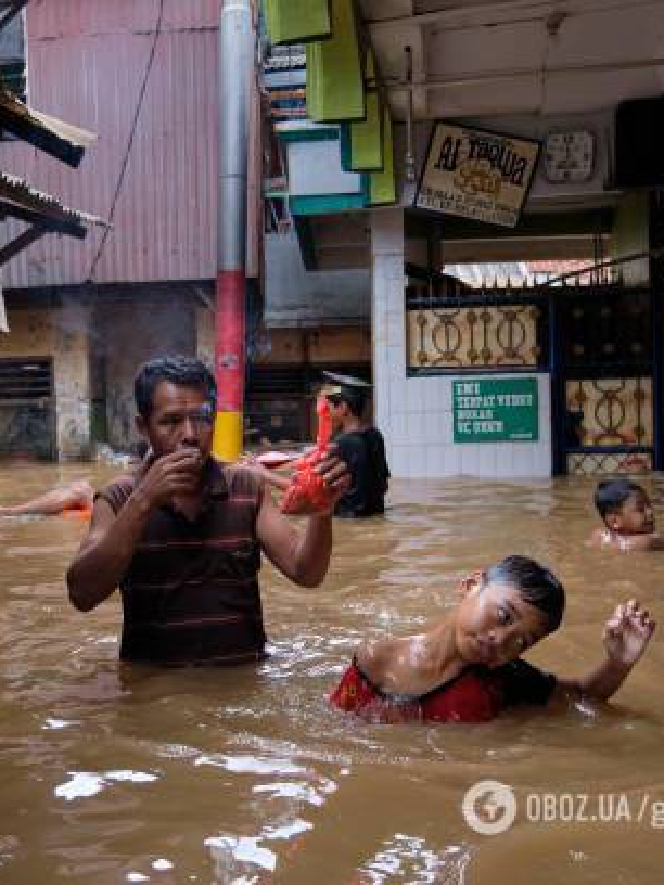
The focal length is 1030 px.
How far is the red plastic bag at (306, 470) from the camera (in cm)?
327.1
